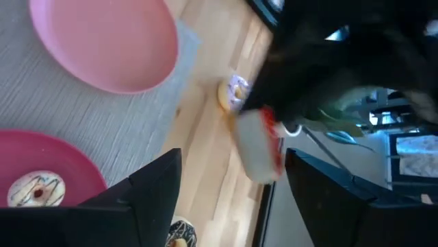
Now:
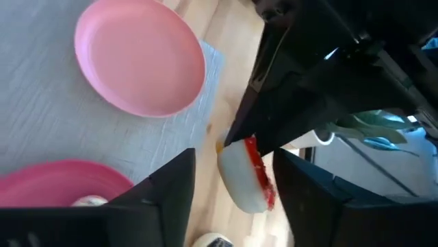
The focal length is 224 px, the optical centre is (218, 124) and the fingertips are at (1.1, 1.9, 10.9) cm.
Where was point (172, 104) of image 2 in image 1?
[140, 82]
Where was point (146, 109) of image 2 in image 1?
[111, 84]
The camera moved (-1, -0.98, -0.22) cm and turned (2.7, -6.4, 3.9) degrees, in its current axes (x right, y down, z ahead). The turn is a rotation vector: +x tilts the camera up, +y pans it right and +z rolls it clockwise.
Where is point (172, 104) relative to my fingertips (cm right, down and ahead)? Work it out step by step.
Match in image 1: (140, 82)
Lens distortion: small
Corrected for the turn = (140, 82) rotated by (-2.7, 6.4, -3.9) degrees = (165, 98)
Shift in x = 165 - 172 = -7 px, too small to triangulate
Depth ≈ 36.0 cm
Right of the camera = (x - centre x) · depth / focal length = (172 - 218) · 36.0 / 224 = -7.4 cm
Down from the camera = (y - centre y) · depth / focal length = (104 - 124) · 36.0 / 224 = -3.2 cm
From the fingertips = (right, down, depth) - fingertips = (-7.4, -3.2, 36.0) - (1.1, 1.9, 10.9) = (-8.5, -5.1, 25.1) cm
Between the fingers? no
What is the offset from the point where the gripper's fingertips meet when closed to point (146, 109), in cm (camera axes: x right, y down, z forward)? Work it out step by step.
Match in image 1: (111, 84)
Lens distortion: small
Corrected for the turn = (111, 84) rotated by (-2.7, 6.4, -3.9) degrees = (139, 103)
Shift in x = 139 - 146 = -7 px, too small to triangulate
Depth ≈ 33.6 cm
Right of the camera = (x - centre x) · depth / focal length = (146 - 218) · 33.6 / 224 = -10.8 cm
Down from the camera = (y - centre y) · depth / focal length = (109 - 124) · 33.6 / 224 = -2.2 cm
From the fingertips = (right, down, depth) - fingertips = (-10.8, -2.2, 33.6) - (1.1, 1.9, 10.9) = (-11.9, -4.1, 22.7) cm
Between the fingers? no
